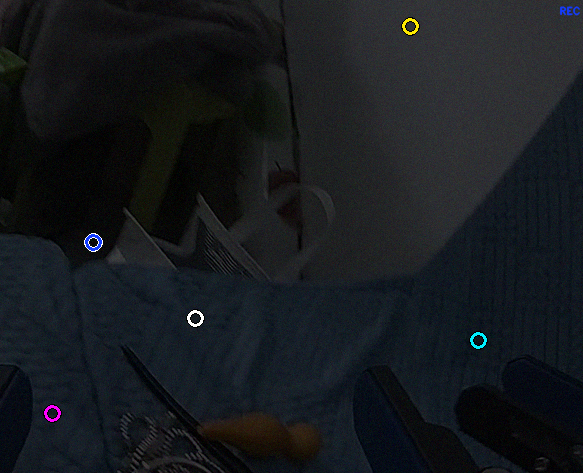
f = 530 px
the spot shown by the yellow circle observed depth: 0.70 m
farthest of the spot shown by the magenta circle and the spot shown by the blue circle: the spot shown by the blue circle
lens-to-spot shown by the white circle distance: 0.39 m
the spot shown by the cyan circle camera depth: 0.50 m
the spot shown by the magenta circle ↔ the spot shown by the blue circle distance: 0.73 m
